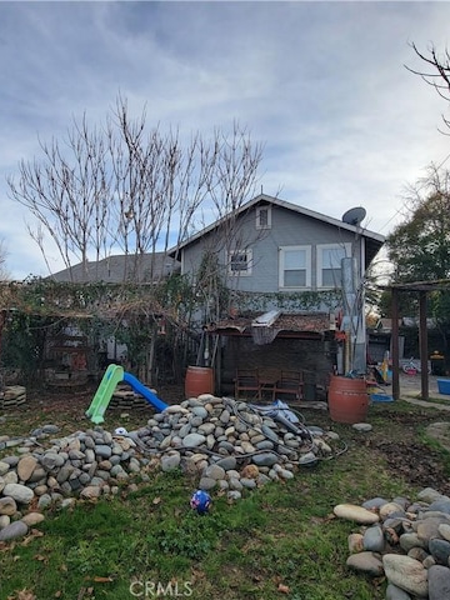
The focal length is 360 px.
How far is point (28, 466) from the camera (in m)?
3.73
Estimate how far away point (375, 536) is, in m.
2.84
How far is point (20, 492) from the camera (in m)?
3.42
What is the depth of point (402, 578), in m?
2.44
